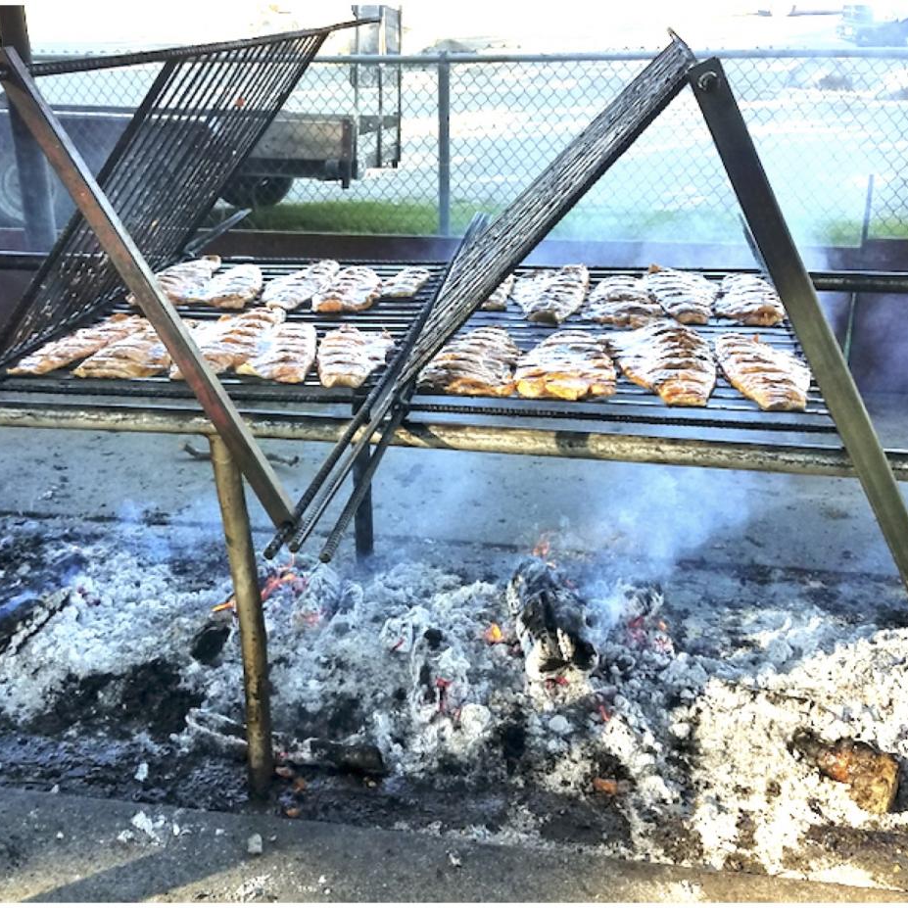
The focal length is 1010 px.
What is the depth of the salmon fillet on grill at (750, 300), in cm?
426.2
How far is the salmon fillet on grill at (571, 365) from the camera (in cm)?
356.1
